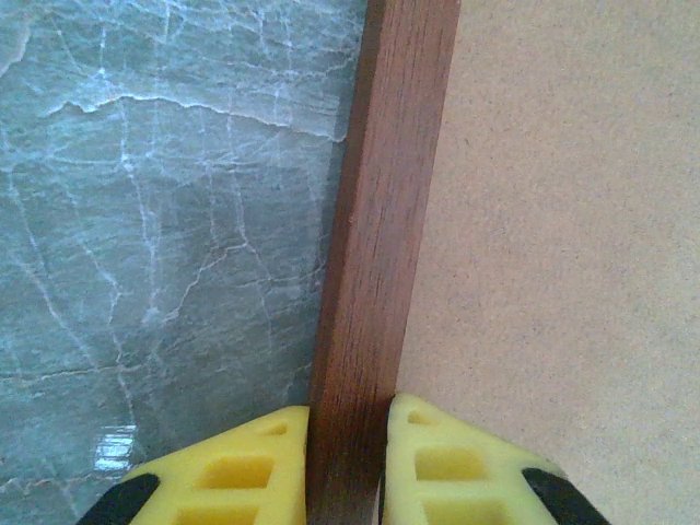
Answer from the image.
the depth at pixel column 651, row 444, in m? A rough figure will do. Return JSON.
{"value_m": 0.12}

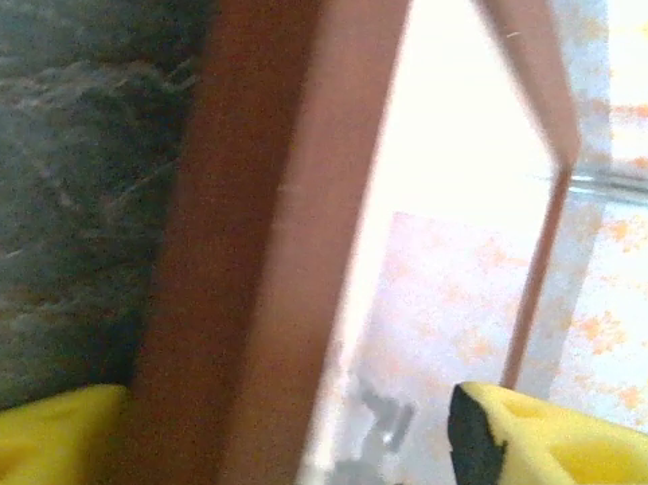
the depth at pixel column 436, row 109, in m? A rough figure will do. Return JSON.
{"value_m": 0.17}

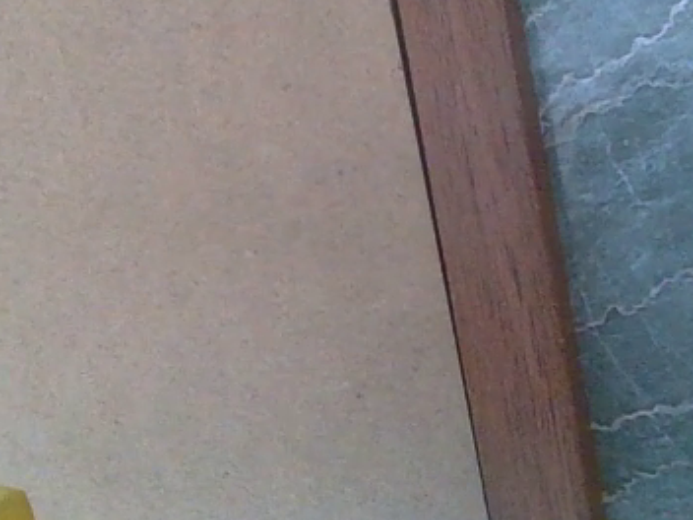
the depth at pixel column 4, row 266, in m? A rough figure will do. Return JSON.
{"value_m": 0.17}

